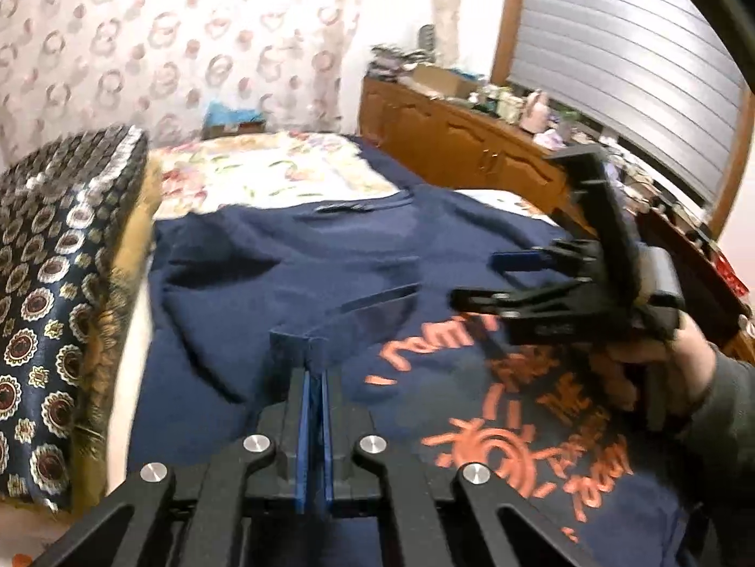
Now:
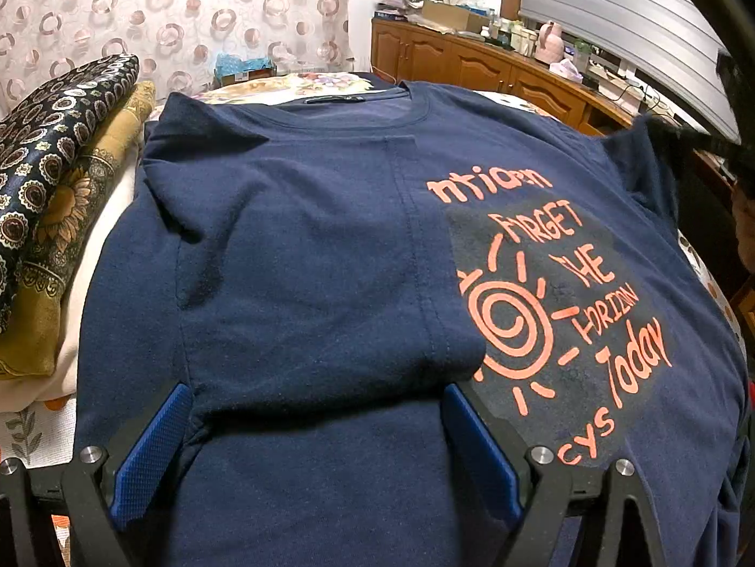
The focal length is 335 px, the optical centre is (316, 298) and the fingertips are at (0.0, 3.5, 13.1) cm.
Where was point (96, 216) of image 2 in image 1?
[121, 353]
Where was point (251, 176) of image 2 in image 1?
[268, 310]
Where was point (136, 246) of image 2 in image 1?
[170, 399]
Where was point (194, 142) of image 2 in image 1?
[214, 266]
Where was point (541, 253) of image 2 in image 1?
[530, 400]
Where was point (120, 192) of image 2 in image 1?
[140, 318]
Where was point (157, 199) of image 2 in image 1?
[184, 341]
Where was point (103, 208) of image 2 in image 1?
[126, 341]
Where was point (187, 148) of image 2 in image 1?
[206, 271]
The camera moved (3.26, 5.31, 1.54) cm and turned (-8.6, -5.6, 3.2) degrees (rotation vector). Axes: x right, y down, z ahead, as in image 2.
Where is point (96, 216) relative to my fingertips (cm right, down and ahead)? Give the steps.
Match in image 1: (121, 353)
Lens distortion: too large to triangulate
Depth by eye ≈ 14.6 cm
Right of the camera ≈ -11.7 cm
Down from the camera ≈ -4.4 cm
From the fingertips = (right, down, depth) - fingertips = (-11.7, -4.4, 14.6) - (0.0, 3.5, 13.1) = (-11.7, -7.9, 1.5) cm
Is that point where the fingertips would close? no
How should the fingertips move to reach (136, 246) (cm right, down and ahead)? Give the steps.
Match in image 1: (170, 399)
Lens distortion: too large to triangulate
Depth by eye ≈ 14.1 cm
Right of the camera ≈ -8.6 cm
Down from the camera ≈ -2.5 cm
From the fingertips = (right, down, depth) - fingertips = (-8.6, -2.5, 14.1) - (0.0, 3.5, 13.1) = (-8.6, -6.0, 1.0) cm
Is that point where the fingertips would close? no
